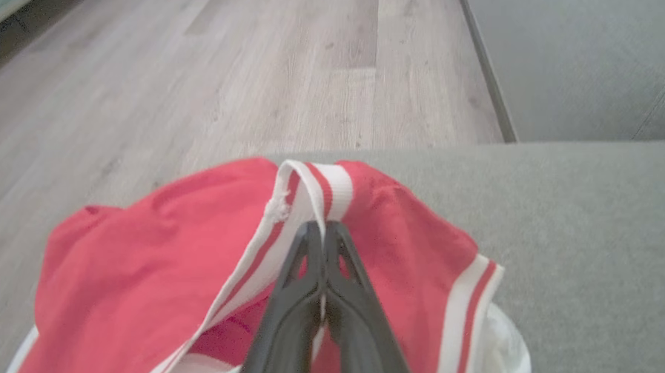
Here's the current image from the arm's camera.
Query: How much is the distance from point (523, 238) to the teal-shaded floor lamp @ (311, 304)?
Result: I can't spot any teal-shaded floor lamp.
Query: Given point (331, 64) and the garment @ (143, 276), return the one farther from the camera.
Result: Point (331, 64) is deeper.
